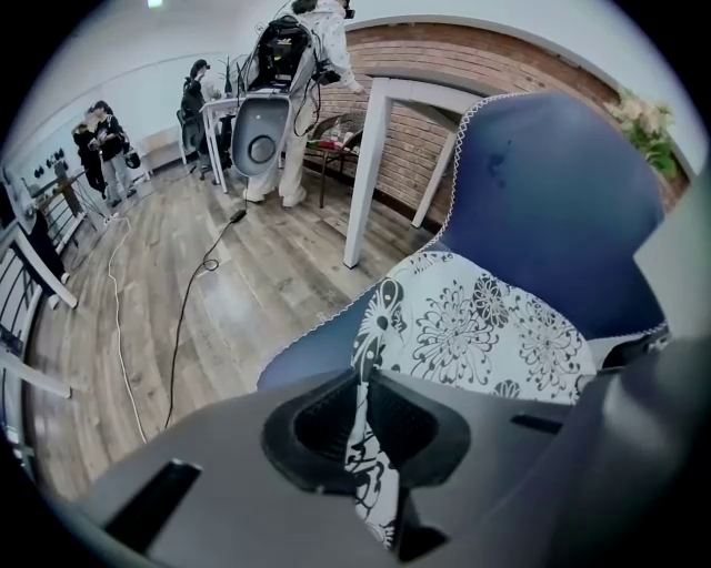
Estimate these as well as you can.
### The brick wall at <418, 142> farther than the surface at <236, 313> by? Roughly is fine. Answer in a sentence.
The offset in depth of the brick wall at <418, 142> relative to the surface at <236, 313> is 310mm.

### Report the depth value at the surface at <343, 250>. Roughly is fine. Answer in a sentence.
In camera coordinates, the surface at <343, 250> has a depth of 891mm.

### How far does the camera sit from the surface at <231, 191>? Roughly is fine. Answer in a sentence.
The distance between the camera and the surface at <231, 191> comes out to 1136mm.

### The surface at <227, 377> — depth? Roughly is fine. Tell me briefly.
The surface at <227, 377> sits 431mm from the camera.

